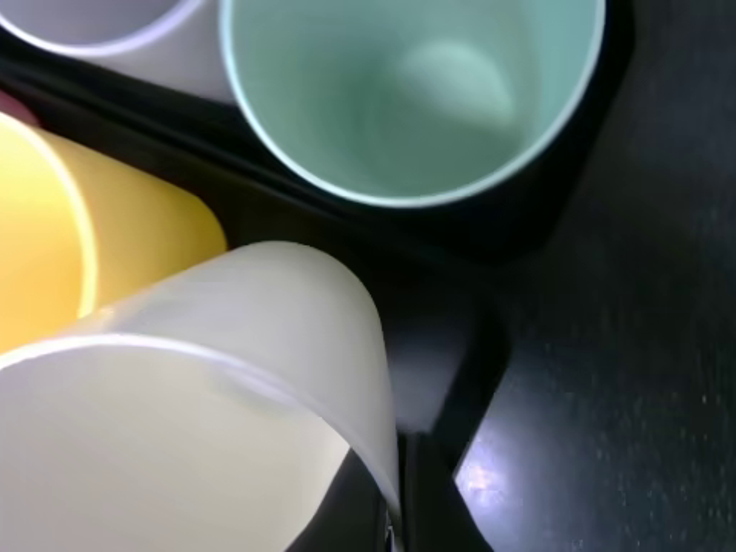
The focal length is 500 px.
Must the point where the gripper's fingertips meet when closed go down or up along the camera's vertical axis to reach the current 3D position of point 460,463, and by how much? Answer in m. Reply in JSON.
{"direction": "down", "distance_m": 0.036}

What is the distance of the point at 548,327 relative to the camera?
16.9 centimetres

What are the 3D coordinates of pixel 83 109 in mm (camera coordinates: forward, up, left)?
(202, 65, 111)

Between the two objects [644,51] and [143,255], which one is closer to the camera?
[143,255]

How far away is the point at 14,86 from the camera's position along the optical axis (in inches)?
8.20

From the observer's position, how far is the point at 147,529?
113 mm

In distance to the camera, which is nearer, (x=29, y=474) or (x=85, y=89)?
(x=29, y=474)

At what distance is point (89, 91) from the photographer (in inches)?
7.88

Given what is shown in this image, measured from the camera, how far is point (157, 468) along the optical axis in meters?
0.120

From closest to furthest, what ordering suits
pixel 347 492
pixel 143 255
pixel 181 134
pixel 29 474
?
pixel 347 492, pixel 29 474, pixel 143 255, pixel 181 134

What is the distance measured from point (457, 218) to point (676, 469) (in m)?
0.113

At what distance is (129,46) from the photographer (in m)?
0.117

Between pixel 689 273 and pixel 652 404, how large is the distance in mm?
45

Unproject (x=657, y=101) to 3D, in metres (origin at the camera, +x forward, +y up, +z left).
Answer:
(0.158, 0.057, -0.094)

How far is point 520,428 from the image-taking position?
0.172m

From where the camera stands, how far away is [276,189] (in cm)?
18.6

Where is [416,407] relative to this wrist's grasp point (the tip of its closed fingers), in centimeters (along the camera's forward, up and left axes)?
(8.0, -1.5, -1.2)

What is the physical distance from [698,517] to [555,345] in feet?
0.247

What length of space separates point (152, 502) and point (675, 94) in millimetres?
189

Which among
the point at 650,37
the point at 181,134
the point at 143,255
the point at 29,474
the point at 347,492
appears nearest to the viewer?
the point at 347,492

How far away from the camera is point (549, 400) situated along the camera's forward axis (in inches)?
6.69

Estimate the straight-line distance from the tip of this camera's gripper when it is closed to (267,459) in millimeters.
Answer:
54

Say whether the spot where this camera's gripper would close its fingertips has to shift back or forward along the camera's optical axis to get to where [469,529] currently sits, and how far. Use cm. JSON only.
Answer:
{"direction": "back", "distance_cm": 3.6}

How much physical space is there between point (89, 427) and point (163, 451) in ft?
0.063

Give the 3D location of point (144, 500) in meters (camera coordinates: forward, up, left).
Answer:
(0.115, -0.051, 0.050)

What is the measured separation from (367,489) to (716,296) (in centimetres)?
14.4
